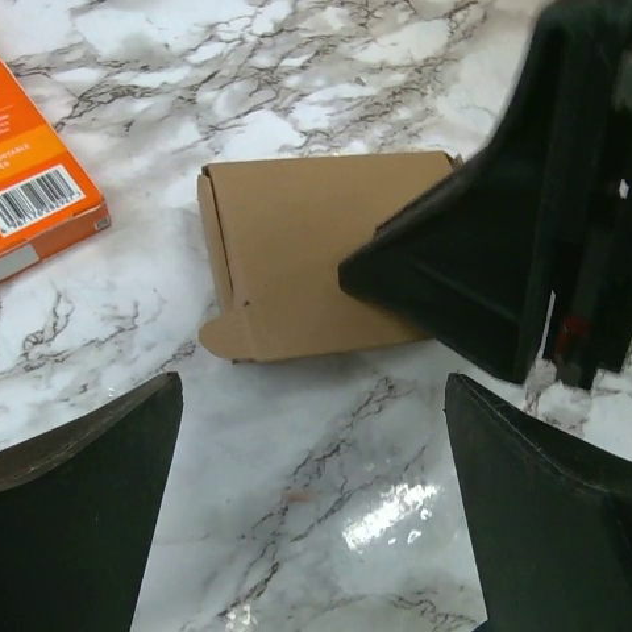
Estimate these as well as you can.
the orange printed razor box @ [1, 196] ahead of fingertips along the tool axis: 8.8 centimeters.
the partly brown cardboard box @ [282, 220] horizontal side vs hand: Left.
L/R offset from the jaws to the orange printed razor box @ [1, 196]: Left 12.6 centimeters.
